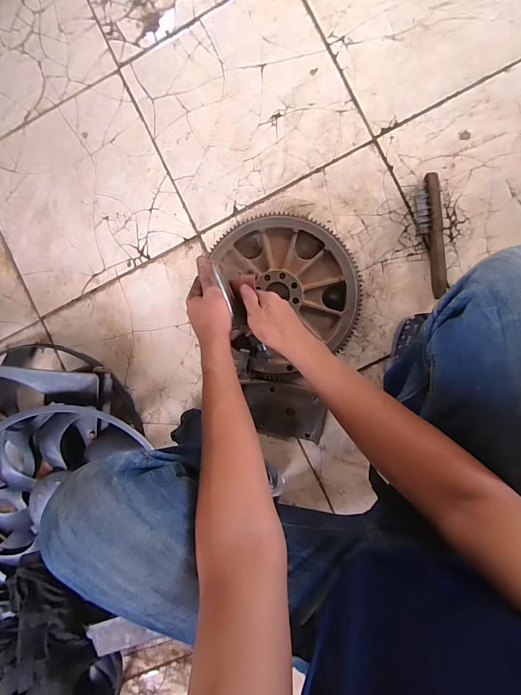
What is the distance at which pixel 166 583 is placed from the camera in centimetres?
28.2

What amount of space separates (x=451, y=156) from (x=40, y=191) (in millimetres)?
868

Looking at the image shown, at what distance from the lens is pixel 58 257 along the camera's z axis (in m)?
0.746

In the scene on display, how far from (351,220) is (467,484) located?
0.548 meters

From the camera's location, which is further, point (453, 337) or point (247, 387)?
point (247, 387)

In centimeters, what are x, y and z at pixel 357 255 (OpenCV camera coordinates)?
(19.7, -18.7, 69.1)

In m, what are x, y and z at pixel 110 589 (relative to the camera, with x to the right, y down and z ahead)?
(-0.119, 0.191, 0.268)

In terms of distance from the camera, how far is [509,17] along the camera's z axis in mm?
648

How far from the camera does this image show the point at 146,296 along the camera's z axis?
0.736 metres

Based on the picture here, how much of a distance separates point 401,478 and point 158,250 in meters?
0.637

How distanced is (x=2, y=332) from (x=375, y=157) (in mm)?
899

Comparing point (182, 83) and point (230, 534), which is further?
point (182, 83)

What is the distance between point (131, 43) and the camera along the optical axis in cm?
72.8

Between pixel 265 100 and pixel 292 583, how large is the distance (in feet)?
2.711

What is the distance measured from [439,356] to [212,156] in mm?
635

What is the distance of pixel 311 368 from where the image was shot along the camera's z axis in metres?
0.390

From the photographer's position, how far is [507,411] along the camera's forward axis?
0.277 metres

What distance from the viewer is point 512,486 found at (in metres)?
0.294

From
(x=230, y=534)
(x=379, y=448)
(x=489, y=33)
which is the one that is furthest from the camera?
(x=489, y=33)

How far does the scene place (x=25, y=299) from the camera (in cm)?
76.6

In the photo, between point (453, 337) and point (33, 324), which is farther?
point (33, 324)

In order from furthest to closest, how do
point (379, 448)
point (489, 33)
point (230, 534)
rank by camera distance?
point (489, 33) → point (379, 448) → point (230, 534)

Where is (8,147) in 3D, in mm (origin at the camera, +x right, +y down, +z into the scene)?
(-566, -450, 764)
